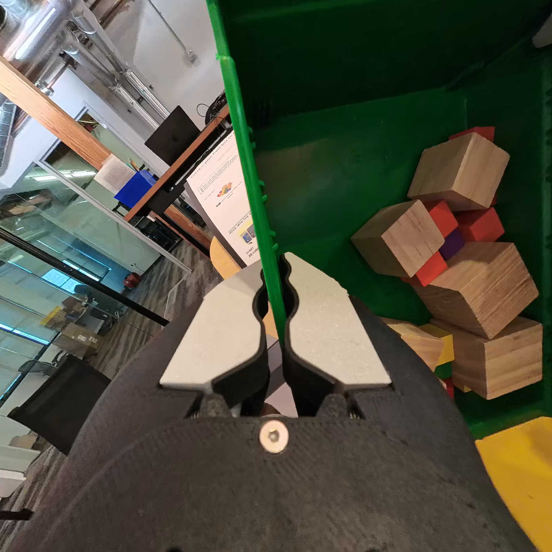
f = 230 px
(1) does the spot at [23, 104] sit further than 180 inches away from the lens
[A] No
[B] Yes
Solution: [A]
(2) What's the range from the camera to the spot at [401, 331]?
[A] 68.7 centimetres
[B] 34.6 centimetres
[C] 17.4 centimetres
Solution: [C]
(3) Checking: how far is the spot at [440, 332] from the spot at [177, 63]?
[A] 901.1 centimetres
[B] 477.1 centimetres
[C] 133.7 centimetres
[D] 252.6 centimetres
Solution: [B]
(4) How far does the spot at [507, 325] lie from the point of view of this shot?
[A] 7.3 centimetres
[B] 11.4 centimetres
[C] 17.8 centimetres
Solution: [C]
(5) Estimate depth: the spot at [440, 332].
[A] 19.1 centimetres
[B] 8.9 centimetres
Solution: [A]
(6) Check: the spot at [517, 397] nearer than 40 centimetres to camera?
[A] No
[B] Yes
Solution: [B]
